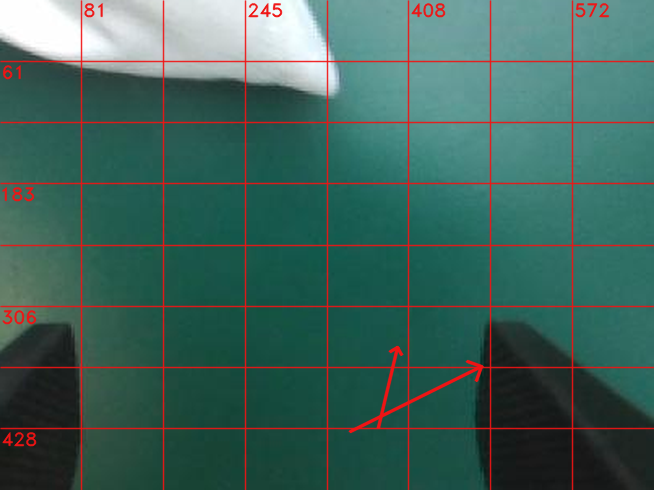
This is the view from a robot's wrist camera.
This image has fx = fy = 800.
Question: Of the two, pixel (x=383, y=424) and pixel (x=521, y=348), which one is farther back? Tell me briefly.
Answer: Pixel (x=383, y=424) lies farther out.

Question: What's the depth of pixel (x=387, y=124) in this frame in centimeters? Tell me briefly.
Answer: Pixel (x=387, y=124) sits about 19.8 cm away.

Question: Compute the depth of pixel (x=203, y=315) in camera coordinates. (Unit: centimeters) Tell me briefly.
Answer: 20.8 cm from the camera.

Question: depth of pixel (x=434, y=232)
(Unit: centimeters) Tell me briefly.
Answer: 20.6 cm, roughly.

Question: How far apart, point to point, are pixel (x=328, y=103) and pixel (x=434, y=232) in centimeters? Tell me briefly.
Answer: ~4.3 cm

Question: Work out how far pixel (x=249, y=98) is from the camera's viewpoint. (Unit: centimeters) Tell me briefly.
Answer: Maybe 19.5 cm.

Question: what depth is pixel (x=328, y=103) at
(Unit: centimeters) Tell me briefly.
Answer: Its depth is about 19.6 cm.

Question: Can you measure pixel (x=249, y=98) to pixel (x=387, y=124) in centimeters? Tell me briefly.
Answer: Approximately 3.5 cm.

